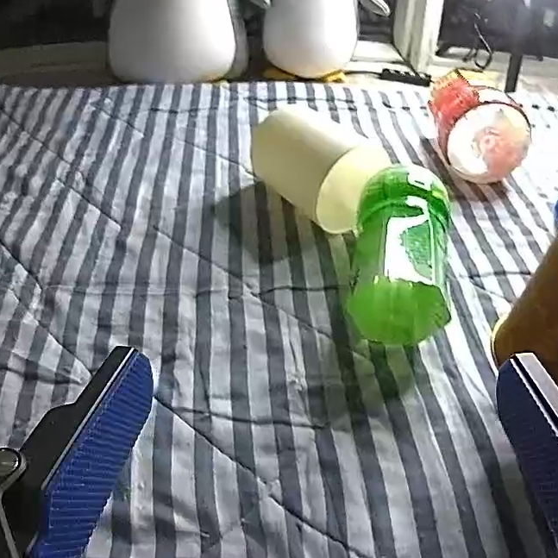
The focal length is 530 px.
### Would the cream cylinder make it through a 6 inches-wide passage? True or false?
true

### Is the green bottle or the cream cylinder the nearer one?
the green bottle

